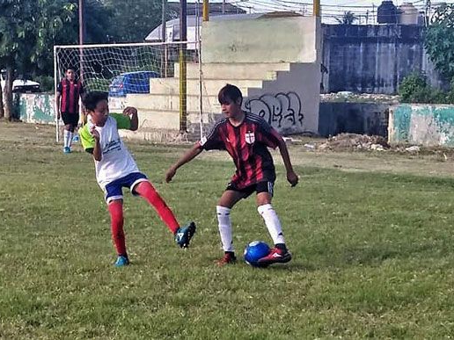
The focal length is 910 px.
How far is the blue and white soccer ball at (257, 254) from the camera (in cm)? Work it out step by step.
Endpoints: (244, 252), (269, 252)
Physical size ≈ 21.5 cm
Size in pixels = 269 − 244 = 25 px
Distance from the camera = focal length × physical size / size in pixels = 910 × 21.5 / 25 = 782.6 cm
